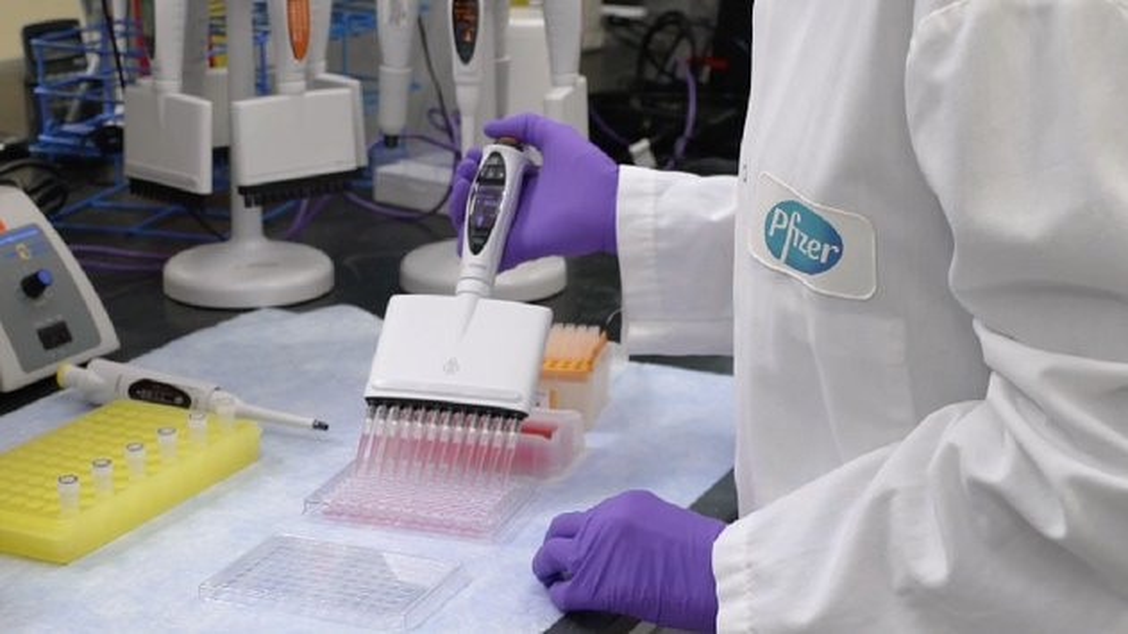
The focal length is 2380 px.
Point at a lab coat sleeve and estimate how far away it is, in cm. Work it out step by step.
Location: (676, 261)
Edges: (671, 172), (681, 354)
Size in pixels = sqrt((681 - 671)**2 + (354 - 172)**2) = 182 px
Actual size ~ 13.3 cm
Depth = focal length * actual size / size in pixels = 2380 * 13.3 / 182 = 173.9 cm
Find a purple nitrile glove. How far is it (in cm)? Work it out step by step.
Location: (551, 193)
Edges: (471, 150), (614, 231)
Size in pixels = sqrt((614 - 471)**2 + (231 - 150)**2) = 164 px
Actual size ~ 12.1 cm
Depth = focal length * actual size / size in pixels = 2380 * 12.1 / 164 = 175.6 cm
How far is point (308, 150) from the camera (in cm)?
207.6
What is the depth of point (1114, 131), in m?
1.269
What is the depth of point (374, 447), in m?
1.697
